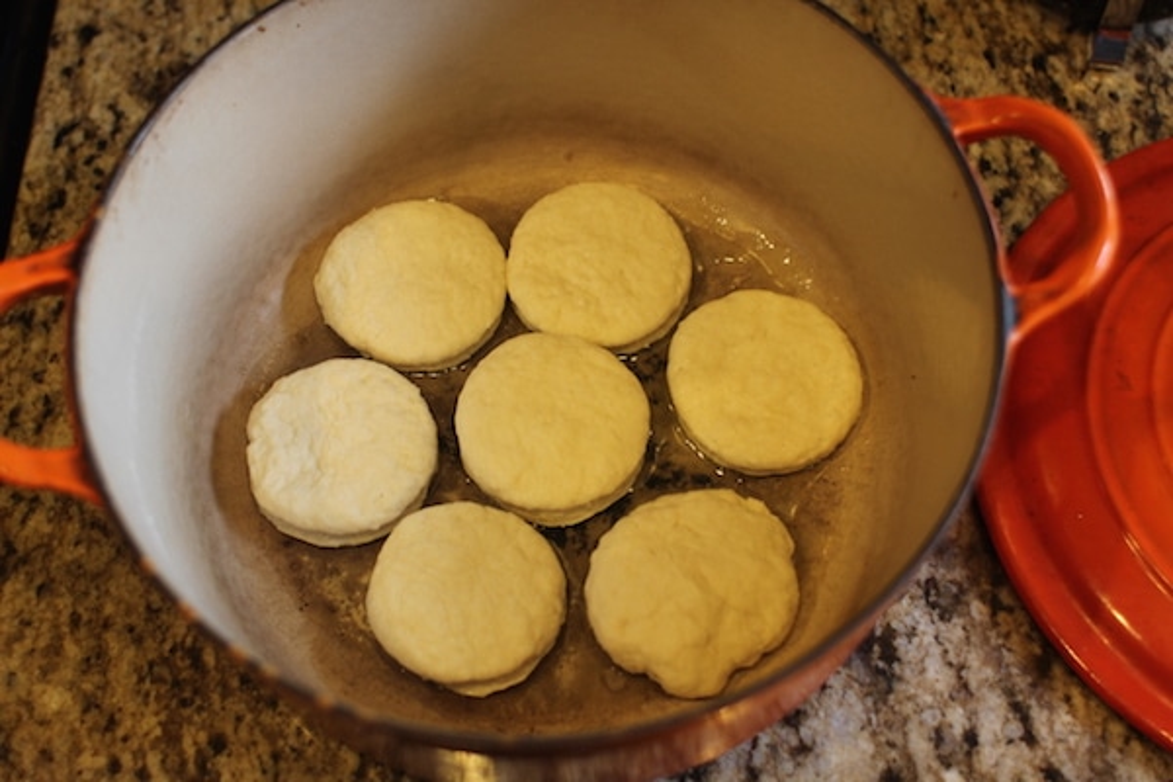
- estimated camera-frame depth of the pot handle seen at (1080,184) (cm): 47.7
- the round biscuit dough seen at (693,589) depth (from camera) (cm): 53.4
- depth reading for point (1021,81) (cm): 63.9
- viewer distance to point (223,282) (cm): 58.9
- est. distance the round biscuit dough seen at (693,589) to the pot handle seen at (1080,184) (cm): 17.5
